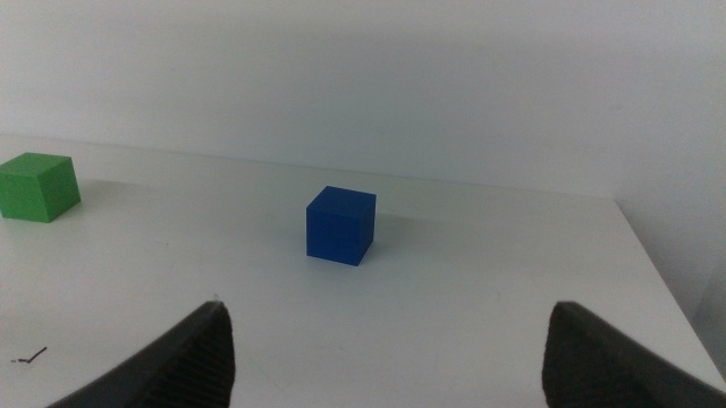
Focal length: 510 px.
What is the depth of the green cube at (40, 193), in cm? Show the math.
Physical size ≈ 7.2 cm
Opposite edges: (40, 153), (40, 221)
Size in pixels = 221 − 153 = 68 px
Distance = focal length × physical size ÷ size in pixels = 510 × 7.2 ÷ 68 = 54.0 cm
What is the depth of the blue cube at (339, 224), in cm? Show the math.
Physical size ≈ 6.8 cm
Opposite edges: (332, 260), (346, 189)
Size in pixels = √((346 − 332)² + (260 − 189)²) = 72 px
Distance = focal length × physical size ÷ size in pixels = 510 × 6.8 ÷ 72 = 48.2 cm
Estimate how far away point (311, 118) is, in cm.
63.1
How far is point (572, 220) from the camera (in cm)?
56.1
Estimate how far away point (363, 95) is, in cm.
60.7
